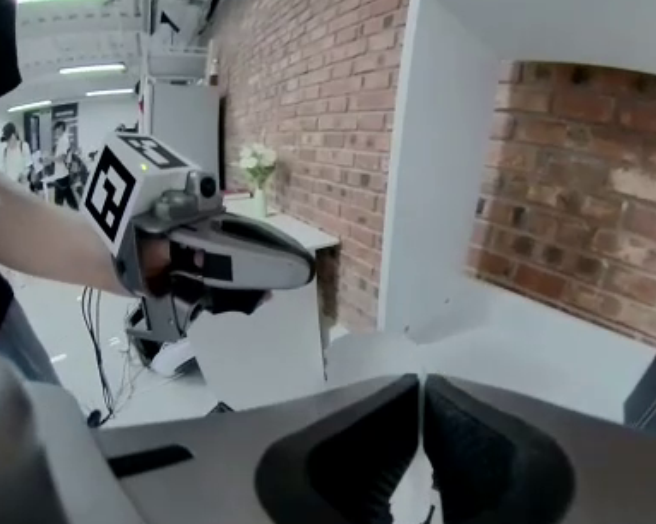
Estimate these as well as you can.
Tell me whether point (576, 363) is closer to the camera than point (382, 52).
yes
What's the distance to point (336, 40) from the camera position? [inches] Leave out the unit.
29.3
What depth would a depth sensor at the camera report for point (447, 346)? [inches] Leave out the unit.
15.9
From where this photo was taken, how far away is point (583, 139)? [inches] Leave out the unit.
10.5
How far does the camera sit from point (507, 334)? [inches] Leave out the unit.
15.7
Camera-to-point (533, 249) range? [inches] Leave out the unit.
15.7
